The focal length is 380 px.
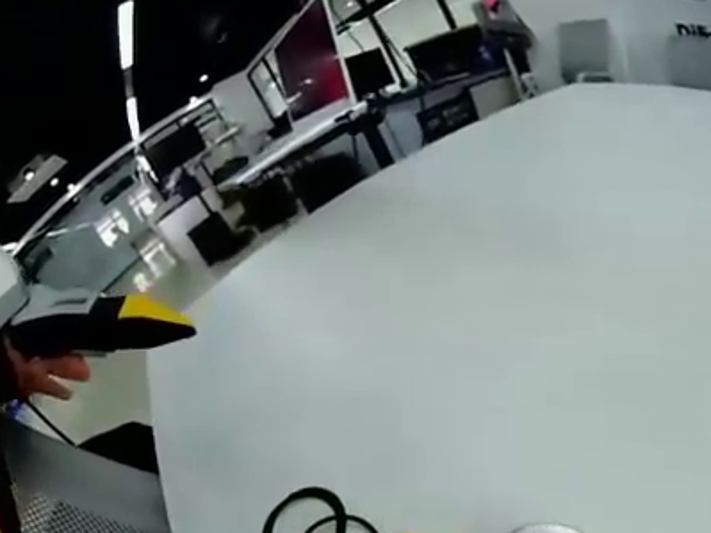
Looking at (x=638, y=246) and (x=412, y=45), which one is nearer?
(x=638, y=246)

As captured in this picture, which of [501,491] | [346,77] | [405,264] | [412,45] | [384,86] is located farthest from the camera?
[412,45]

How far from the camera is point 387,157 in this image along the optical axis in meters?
0.807

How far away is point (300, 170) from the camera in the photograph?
9.317ft

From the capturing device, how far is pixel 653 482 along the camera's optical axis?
9.0cm

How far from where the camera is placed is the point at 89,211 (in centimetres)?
437.2

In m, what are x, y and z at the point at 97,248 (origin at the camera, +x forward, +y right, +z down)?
(4.485, -3.657, -0.467)

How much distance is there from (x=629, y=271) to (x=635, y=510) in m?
0.151

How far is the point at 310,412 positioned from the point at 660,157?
16.89 inches

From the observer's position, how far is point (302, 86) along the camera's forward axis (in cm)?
72.9

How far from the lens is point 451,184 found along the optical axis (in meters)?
0.434

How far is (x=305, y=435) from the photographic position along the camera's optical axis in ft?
0.634

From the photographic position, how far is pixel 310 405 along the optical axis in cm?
21.3

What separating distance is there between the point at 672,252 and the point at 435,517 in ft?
0.722

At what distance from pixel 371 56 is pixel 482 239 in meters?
2.679

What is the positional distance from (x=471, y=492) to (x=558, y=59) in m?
2.414

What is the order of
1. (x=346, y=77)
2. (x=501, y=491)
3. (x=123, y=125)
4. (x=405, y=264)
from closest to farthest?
(x=501, y=491) → (x=405, y=264) → (x=346, y=77) → (x=123, y=125)

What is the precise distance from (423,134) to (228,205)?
2.528 m

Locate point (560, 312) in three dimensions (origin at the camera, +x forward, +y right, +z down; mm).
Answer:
(188, 114, 21)

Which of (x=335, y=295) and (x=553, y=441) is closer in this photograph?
(x=553, y=441)

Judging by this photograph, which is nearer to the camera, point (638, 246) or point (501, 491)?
point (501, 491)

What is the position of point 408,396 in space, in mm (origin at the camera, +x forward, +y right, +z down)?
(186, 28, 67)

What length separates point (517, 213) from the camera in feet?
1.009
